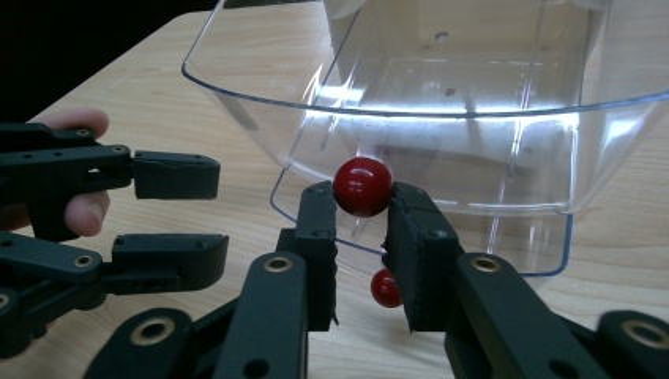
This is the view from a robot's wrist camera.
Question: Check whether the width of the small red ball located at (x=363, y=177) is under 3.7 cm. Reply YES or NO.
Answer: YES

